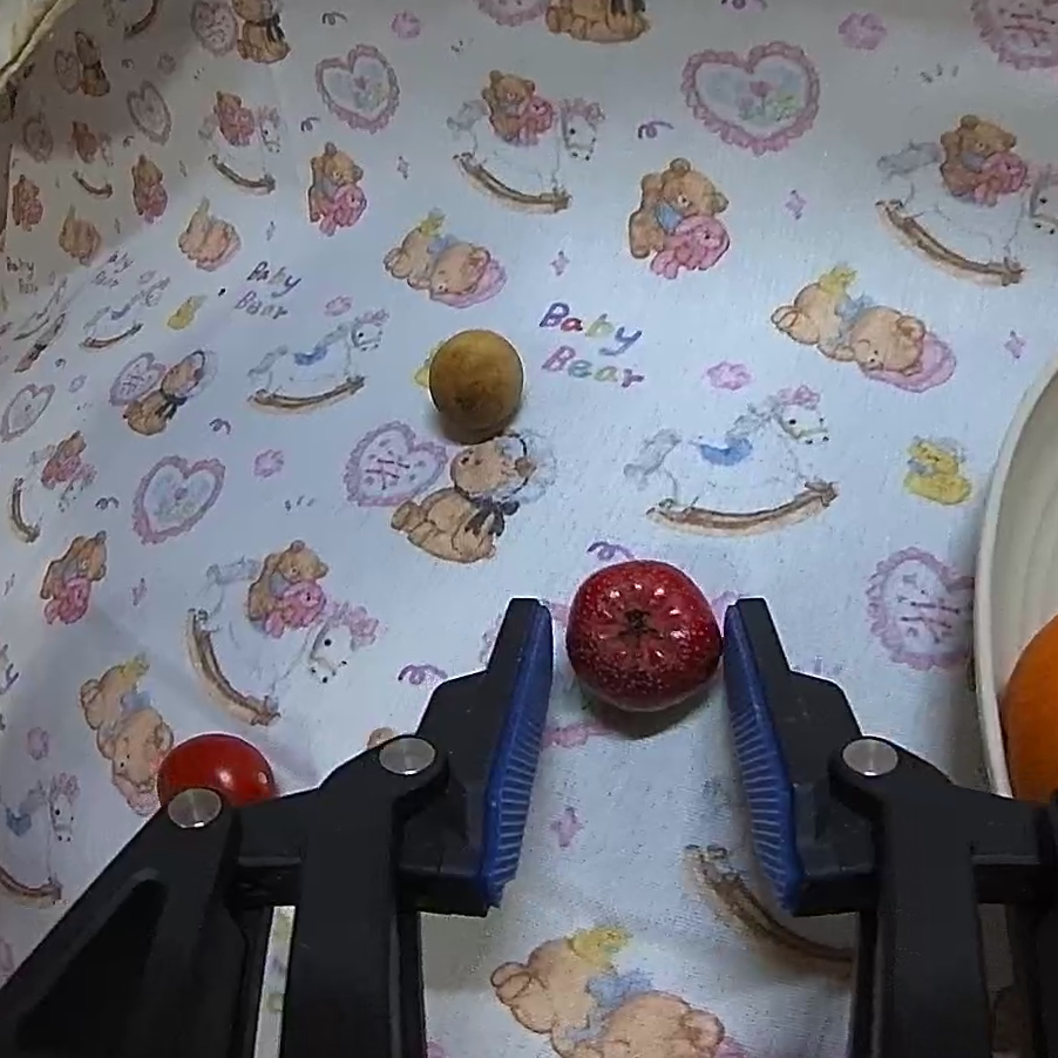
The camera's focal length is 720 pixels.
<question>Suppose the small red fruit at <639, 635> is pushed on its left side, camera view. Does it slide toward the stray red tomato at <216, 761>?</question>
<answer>no</answer>
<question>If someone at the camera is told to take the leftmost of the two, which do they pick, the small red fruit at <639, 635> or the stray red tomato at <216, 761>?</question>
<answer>the stray red tomato</answer>
